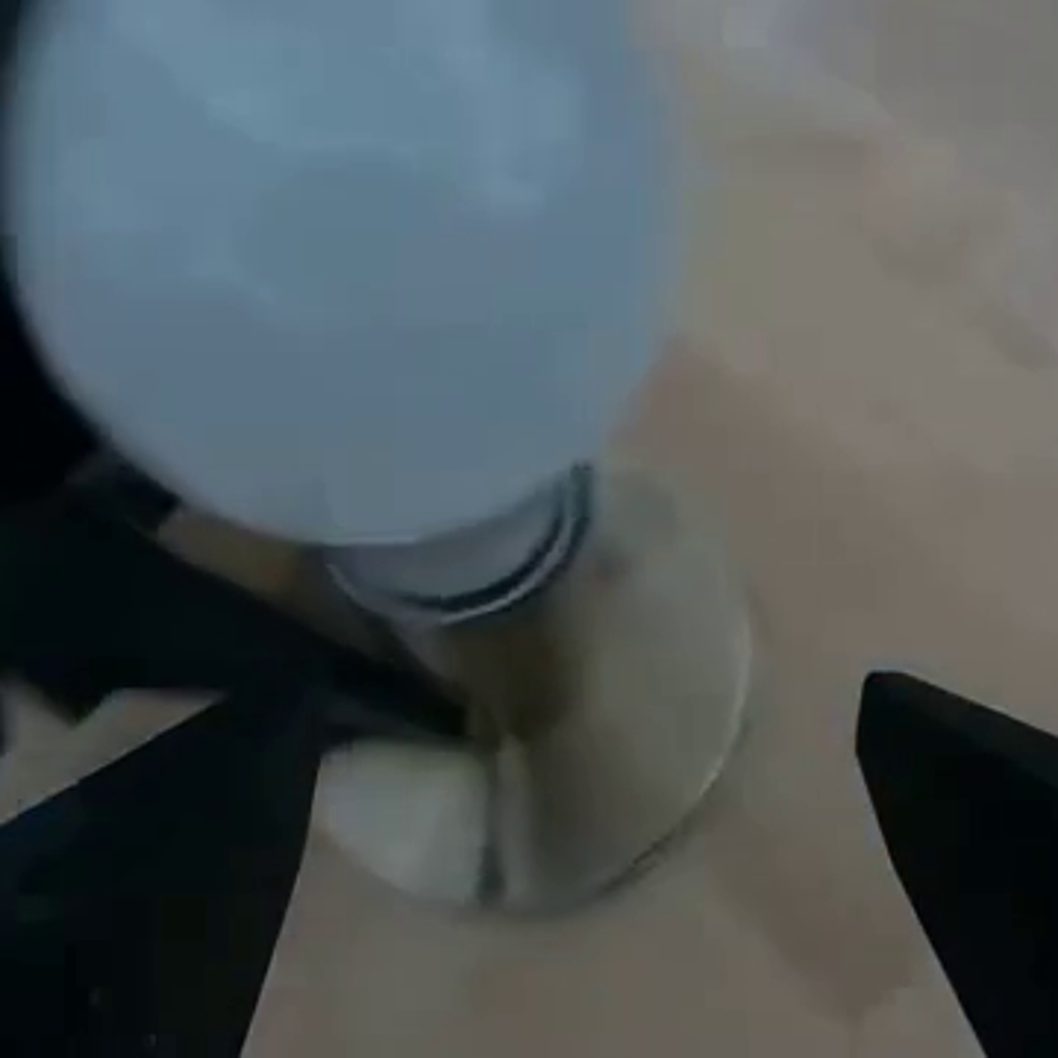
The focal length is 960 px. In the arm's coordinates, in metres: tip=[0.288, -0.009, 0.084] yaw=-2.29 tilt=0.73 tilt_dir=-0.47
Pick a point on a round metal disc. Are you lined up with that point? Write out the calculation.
Round metal disc: at (650, 692)
Where the gripper would land if it went straight down: (650, 780)
Gap right in the picture ≈ 0.001 m
Gap up in the picture ≈ 0.018 m
Picture right, in the arm's axes = (cos(yaw), sin(yaw)) = (cos(-2.29), sin(-2.29)) = (-0.659, -0.752)
Picture up, in the arm's axes = (-sin(yaw), cos(yaw)) = (0.752, -0.659)
Move = gap right · picture right + gap up · picture up = 0.001 · (-0.659, -0.752) + 0.018 · (0.752, -0.659) = (0.013, -0.013) m
New position = tip + move = (0.288, -0.009) + (0.013, -0.013) = (0.301, -0.022) m
Length of the move = √(0.013² + (-0.013)²) = 0.018 m
Lined up (within 0.02 m)? 0.018 < 0.02, so yes
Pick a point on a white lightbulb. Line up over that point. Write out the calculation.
White lightbulb: at (327, 268)
Where the gripper would land if it went straight down: (650, 780)
Gap right in the picture ≈ -0.016 m
Gap up in the picture ≈ 0.031 m
Picture right, in the arm's axes = (cos(yaw), sin(yaw)) = (cos(-2.29), sin(-2.29)) = (-0.659, -0.752)
Picture up, in the arm's axes = (-sin(yaw), cos(yaw)) = (0.752, -0.659)
Move = gap right · picture right + gap up · picture up = -0.016 · (-0.659, -0.752) + 0.031 · (0.752, -0.659) = (0.034, -0.008) m
New position = tip + move = (0.288, -0.009) + (0.034, -0.008) = (0.322, -0.017) m
Length of the move = √(0.034² + (-0.008)²) = 0.035 m
Lined up already (within 0.02 m)? 0.035 ≥ 0.02, so no
